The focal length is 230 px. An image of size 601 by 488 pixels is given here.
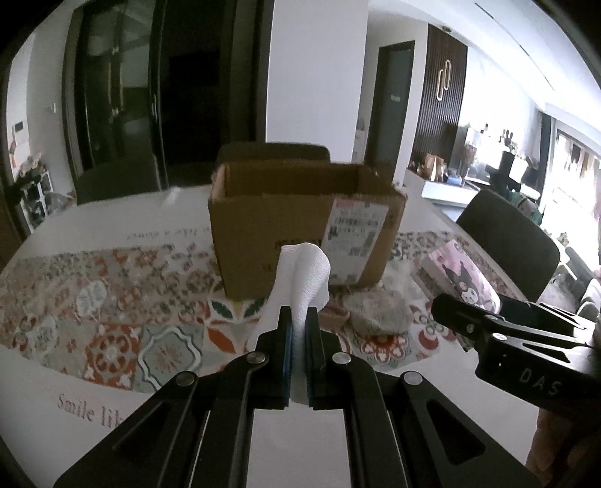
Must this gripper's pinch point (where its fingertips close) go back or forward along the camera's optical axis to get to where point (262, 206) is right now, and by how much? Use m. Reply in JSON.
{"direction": "forward", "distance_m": 0.099}

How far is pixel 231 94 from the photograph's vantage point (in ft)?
4.01

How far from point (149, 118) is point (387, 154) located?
2977mm

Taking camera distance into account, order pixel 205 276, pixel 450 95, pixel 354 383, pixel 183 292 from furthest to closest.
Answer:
pixel 450 95 > pixel 205 276 > pixel 183 292 > pixel 354 383

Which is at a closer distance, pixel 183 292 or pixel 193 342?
pixel 193 342

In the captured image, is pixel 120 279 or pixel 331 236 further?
pixel 120 279

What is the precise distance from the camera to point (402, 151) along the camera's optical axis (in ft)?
8.01

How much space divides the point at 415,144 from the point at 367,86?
1499 mm

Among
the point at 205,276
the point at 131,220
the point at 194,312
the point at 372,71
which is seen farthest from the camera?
the point at 372,71

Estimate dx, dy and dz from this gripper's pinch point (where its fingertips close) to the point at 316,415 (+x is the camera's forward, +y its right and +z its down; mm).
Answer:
(67, 19, 131)

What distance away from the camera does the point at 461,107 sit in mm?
1891

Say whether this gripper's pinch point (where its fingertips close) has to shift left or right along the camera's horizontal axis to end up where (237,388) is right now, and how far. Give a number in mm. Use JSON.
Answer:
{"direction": "left", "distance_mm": 18}

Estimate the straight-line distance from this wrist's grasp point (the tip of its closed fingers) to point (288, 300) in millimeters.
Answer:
12

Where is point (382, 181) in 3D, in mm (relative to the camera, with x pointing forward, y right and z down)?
(309, 123, -108)

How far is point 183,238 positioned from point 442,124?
3.00 metres

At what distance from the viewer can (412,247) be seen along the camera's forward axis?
17.68 inches

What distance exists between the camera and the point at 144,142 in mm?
1207

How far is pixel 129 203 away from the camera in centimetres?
54.2

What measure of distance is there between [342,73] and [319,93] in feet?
0.70

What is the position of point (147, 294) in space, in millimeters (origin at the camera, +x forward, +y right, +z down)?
(302, -234, 61)

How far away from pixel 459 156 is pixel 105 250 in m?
3.45

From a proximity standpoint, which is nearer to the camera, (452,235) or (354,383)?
(354,383)

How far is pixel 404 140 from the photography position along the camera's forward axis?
2.35 m

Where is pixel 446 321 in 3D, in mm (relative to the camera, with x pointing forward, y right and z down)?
(115, 90, 40)

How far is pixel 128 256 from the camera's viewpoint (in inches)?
14.37

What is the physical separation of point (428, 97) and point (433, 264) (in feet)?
9.27

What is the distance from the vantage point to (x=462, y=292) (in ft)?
0.39
